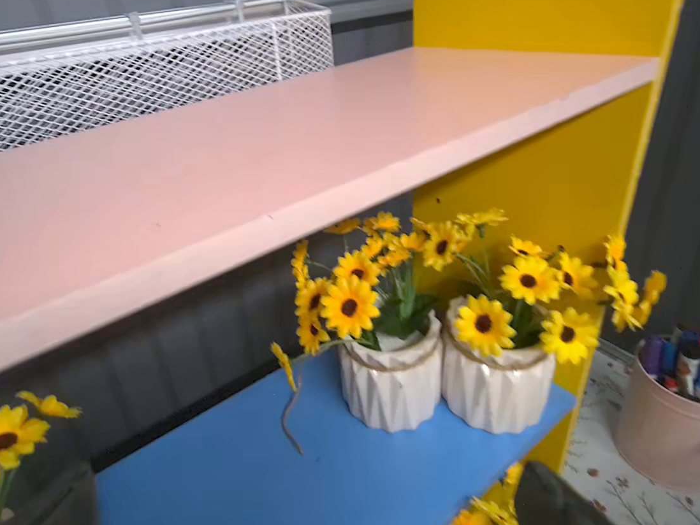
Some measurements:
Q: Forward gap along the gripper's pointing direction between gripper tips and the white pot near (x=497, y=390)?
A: Around 19.0 centimeters
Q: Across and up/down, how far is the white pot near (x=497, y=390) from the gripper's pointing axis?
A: Right 15.3 centimeters, down 16.5 centimeters
